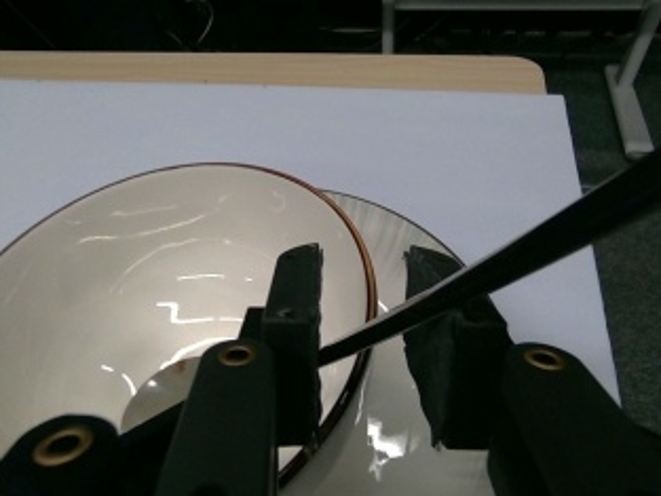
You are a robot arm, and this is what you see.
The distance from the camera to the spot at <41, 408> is 5.2 in.
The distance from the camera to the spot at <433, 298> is 2.7 in.
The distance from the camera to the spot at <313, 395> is 2.9 in.
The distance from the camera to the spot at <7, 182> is 10.9 in.
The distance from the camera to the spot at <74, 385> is 5.7 in.
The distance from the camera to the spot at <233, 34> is 58.1 in.
